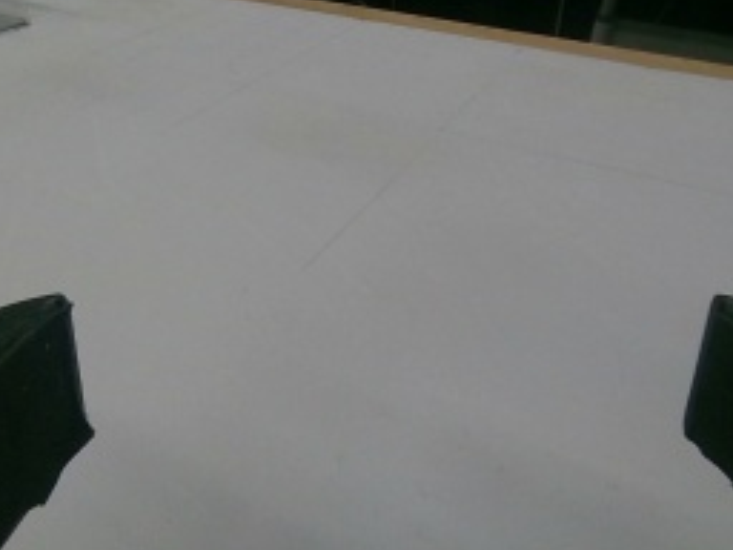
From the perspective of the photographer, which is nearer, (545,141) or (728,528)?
(728,528)

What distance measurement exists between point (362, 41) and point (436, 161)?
171mm

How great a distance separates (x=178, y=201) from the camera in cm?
25.6

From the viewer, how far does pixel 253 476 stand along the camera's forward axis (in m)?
0.15

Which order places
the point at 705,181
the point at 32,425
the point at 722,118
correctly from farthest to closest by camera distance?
the point at 722,118, the point at 705,181, the point at 32,425

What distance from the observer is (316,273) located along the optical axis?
0.728 feet

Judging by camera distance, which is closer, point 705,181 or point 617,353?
point 617,353

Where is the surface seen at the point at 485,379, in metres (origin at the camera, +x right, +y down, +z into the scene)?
(0.035, 0.031, 0.186)

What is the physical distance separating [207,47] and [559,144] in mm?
236

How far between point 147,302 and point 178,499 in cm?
7.8

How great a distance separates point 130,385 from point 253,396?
3.6 centimetres

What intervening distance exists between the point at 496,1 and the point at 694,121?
54.48 inches

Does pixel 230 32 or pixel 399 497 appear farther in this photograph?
pixel 230 32

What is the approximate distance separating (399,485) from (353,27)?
373mm

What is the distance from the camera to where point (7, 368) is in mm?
68

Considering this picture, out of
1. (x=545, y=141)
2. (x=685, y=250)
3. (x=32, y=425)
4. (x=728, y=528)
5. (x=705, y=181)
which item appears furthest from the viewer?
(x=545, y=141)

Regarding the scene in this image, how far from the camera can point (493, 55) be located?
41.2 centimetres

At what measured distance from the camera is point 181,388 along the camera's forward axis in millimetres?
177

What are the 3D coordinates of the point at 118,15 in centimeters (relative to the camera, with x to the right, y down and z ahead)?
(-18.3, -19.1, 45.3)

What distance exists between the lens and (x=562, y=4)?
1.49 m

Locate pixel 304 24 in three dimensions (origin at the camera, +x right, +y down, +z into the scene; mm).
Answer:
(-45, -180, 451)

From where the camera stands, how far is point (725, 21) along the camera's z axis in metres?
1.37

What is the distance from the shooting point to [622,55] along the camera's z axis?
43.3cm
